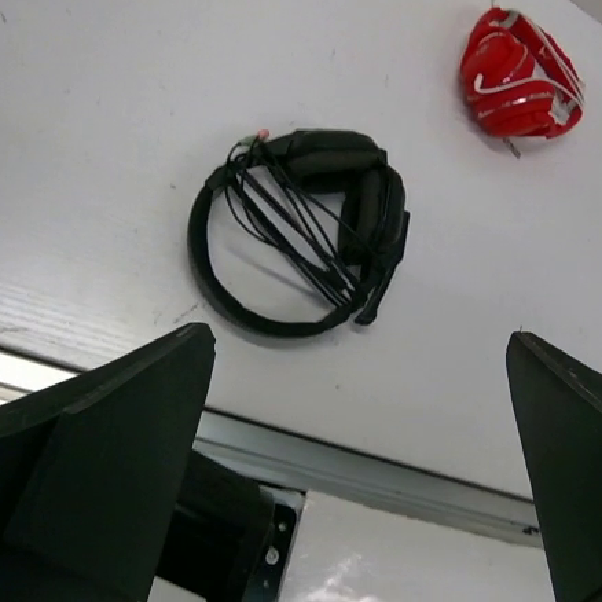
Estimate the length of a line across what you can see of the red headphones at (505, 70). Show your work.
Actual span ≈ 15.9 cm
Opposite edges: (470, 35), (566, 131)
Span in the image = √((566 - 470)² + (131 - 35)²) = 136 px
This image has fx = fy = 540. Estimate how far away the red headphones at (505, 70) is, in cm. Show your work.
Distance from the camera = focal length · actual span / span in the image = 540 · 15.9 / 136 = 63.1 cm
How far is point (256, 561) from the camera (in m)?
0.279
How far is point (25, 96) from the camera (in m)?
0.415
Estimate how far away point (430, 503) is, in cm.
48.2
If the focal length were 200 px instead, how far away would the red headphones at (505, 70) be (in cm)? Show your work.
Distance from the camera = focal length · actual span / span in the image = 200 · 15.9 / 136 = 23.4 cm
